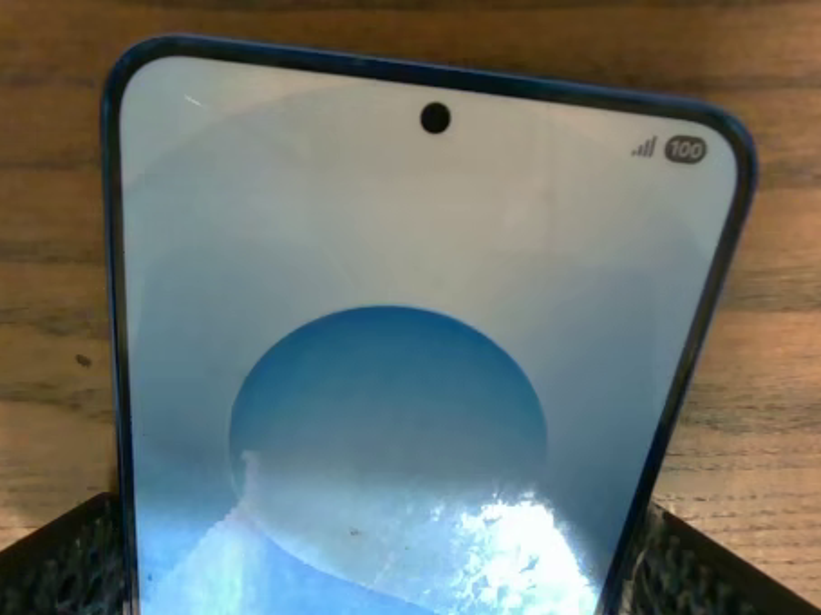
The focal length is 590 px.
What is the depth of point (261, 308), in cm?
7.6
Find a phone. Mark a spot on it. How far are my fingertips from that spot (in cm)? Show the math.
Where the fingertips would meet: at (374, 534), depth ≈ 9.5 cm
Phone: at (413, 272), depth ≈ 7.4 cm
Ahead = object depth - fingertip depth = 7.4 - 9.5 = -2.1 cm
Right of the fingertips ≈ 0.5 cm
Down from the fingertips ≈ -4.1 cm
Distance = √(ahead² + right² + down²) = √((-2.1)² + 0.5² + (-4.1)²) = 4.6 cm
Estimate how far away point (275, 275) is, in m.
0.075
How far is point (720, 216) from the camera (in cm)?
7.3
